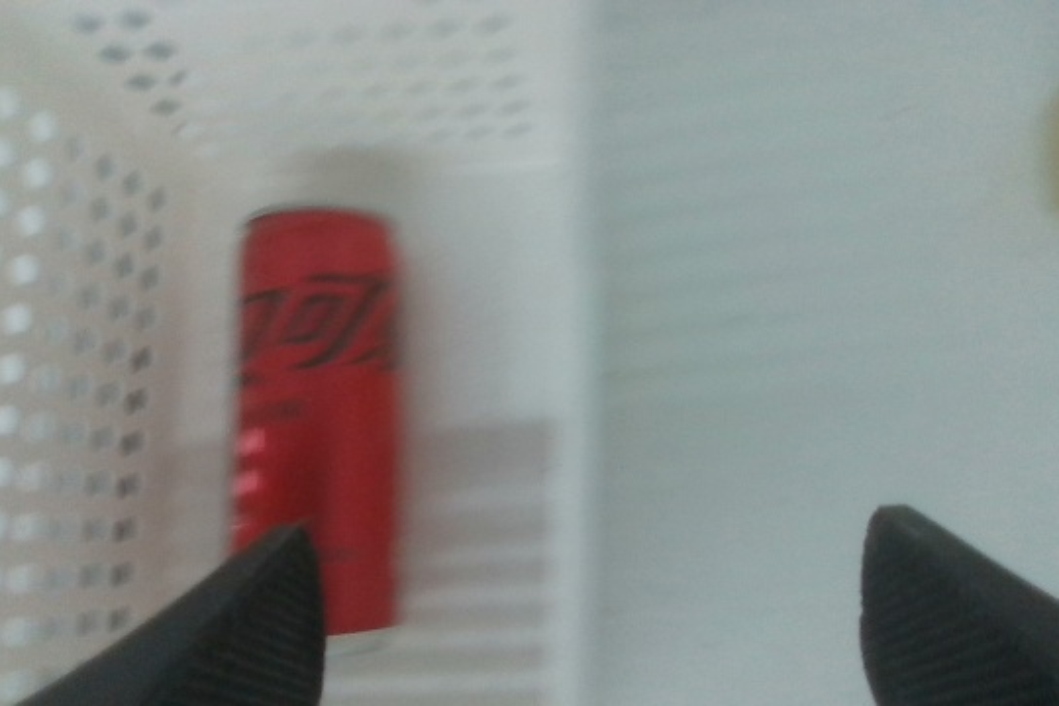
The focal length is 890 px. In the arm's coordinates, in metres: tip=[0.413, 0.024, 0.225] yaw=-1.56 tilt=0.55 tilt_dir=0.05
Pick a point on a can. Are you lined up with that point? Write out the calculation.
Can: pixel (316, 410)
Spot straight below the gripper: (599, 546)
Gap right in the picture ≈ -0.084 m
Gap up in the picture ≈ 0.044 m
Picture right, in the arm's axes = (cos(yaw), sin(yaw)) = (cos(-1.56), sin(-1.56)) = (0.011, -1.000)
Picture up, in the arm's axes = (-sin(yaw), cos(yaw)) = (1.000, 0.011)
Move = gap right × picture right + gap up × picture up = -0.084 × (0.011, -1.000) + 0.044 × (1.000, 0.011) = (0.043, 0.084) m
Goal = tip + move = (0.413, 0.024) + (0.043, 0.084) = (0.456, 0.108) m
Length of the move = √(0.043² + 0.084²) = 0.094 m
Lined up (within 0.02 m)? 0.094 ≥ 0.02, so no
